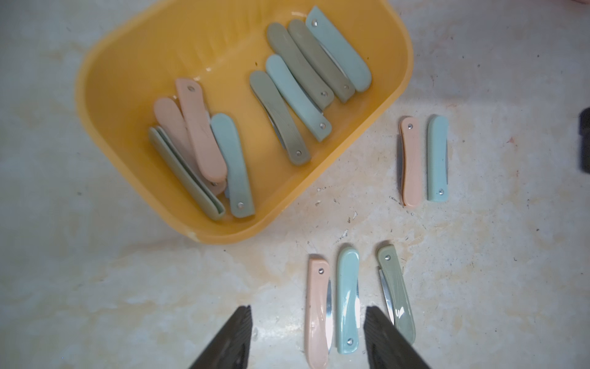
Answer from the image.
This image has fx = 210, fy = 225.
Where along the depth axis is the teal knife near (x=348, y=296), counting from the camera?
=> about 20.6 centimetres
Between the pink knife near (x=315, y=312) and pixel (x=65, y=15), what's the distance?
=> about 35.4 centimetres
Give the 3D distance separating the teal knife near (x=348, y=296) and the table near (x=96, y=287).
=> about 22.7 centimetres
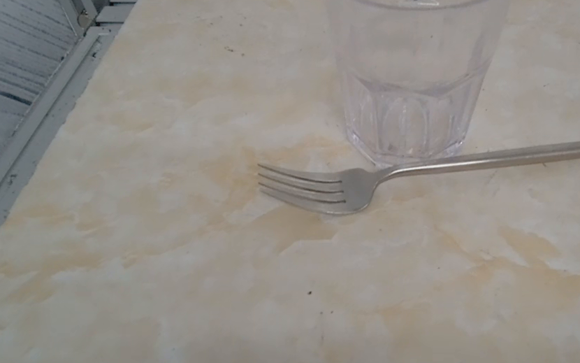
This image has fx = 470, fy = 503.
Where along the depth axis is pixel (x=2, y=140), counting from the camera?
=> about 36.2 centimetres
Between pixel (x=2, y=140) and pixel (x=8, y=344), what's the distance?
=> about 20.5 centimetres
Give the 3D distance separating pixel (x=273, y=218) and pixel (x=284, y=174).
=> about 2.6 centimetres
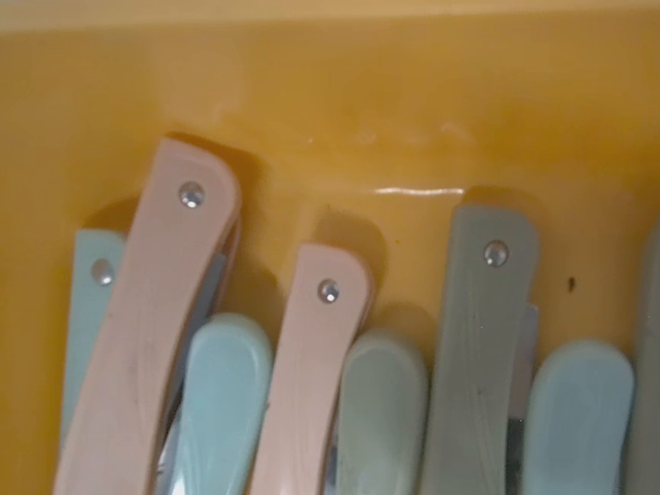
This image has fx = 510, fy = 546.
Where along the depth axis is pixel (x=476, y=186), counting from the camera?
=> about 12.5 centimetres
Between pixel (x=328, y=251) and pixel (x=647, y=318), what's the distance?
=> about 7.6 centimetres
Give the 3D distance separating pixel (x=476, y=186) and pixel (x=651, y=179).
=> about 4.0 centimetres
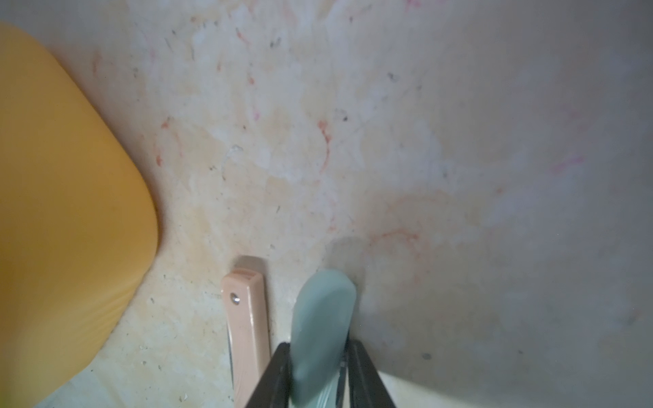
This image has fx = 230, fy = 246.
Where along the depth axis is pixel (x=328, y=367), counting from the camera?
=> about 8.4 centimetres
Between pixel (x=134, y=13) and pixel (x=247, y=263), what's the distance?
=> about 10.9 centimetres
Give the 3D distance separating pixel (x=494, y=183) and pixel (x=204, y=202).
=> about 11.1 centimetres
